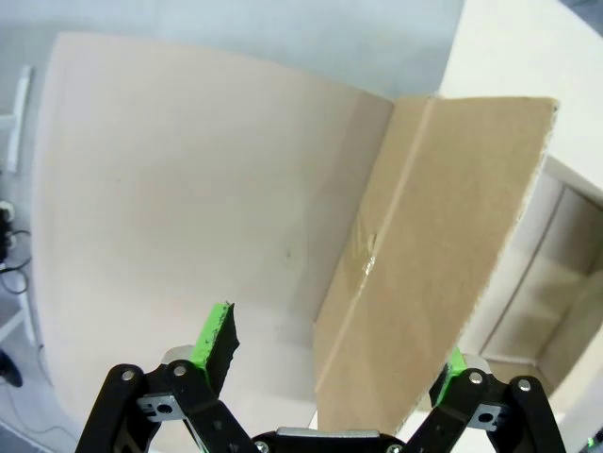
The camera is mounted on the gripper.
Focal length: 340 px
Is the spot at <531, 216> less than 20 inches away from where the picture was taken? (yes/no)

Yes

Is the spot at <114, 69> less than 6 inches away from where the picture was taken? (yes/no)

No

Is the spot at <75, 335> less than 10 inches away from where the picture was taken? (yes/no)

No

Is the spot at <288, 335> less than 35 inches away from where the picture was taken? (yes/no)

Yes

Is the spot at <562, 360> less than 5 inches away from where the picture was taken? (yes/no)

No

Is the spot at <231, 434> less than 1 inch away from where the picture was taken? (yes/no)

No

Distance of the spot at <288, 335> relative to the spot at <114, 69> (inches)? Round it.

13 inches

